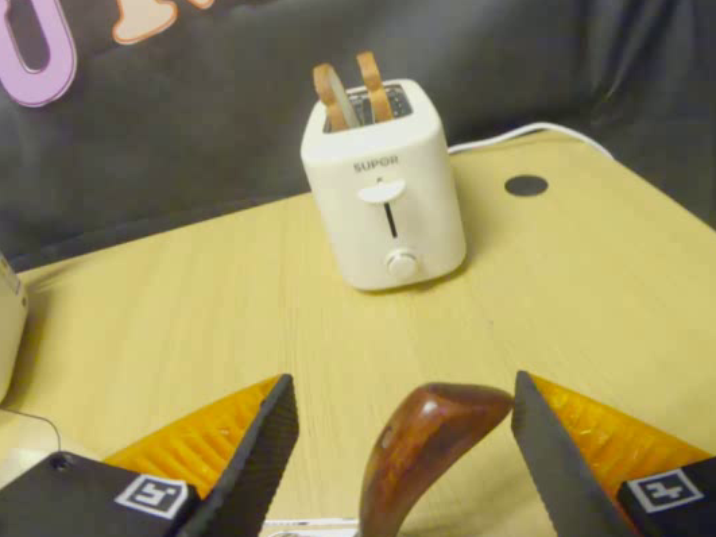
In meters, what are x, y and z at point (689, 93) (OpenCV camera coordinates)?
(0.602, -0.343, 0.553)

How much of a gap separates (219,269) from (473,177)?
37.0 cm

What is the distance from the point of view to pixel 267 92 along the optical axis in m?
0.625

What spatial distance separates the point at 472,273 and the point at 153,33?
629 mm

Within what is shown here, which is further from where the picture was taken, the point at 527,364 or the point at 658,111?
the point at 658,111

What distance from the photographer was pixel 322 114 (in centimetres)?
43.7

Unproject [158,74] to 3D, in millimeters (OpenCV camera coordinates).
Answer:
(-339, -340, 587)

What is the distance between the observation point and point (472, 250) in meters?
0.445

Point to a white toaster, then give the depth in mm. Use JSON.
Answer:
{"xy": [386, 189], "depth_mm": 346}

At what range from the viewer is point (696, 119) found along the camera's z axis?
581 mm

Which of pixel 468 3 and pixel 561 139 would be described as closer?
pixel 468 3

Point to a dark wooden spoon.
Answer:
(407, 483)

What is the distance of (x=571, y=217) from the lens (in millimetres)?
441

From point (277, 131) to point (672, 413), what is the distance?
2.219 feet

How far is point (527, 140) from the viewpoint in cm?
62.0

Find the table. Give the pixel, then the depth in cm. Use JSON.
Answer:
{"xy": [691, 321], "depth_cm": 28.6}

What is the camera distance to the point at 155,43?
0.550 m

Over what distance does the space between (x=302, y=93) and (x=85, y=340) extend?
1.708 feet

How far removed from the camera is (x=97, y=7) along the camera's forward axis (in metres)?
0.490
